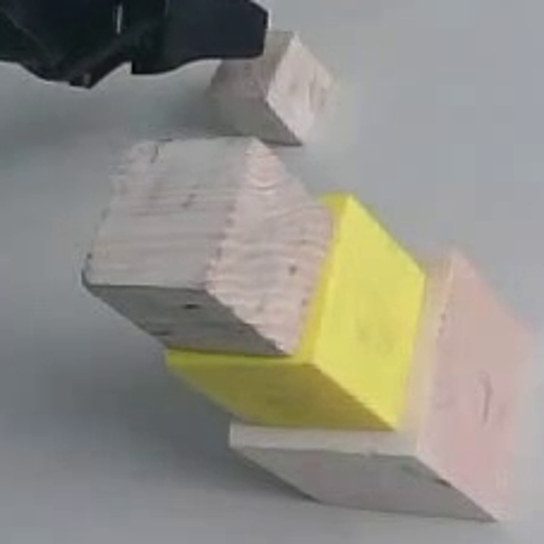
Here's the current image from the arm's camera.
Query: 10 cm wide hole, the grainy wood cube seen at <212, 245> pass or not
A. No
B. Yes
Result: B
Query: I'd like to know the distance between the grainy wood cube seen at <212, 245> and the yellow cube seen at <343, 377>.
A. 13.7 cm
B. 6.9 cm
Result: B
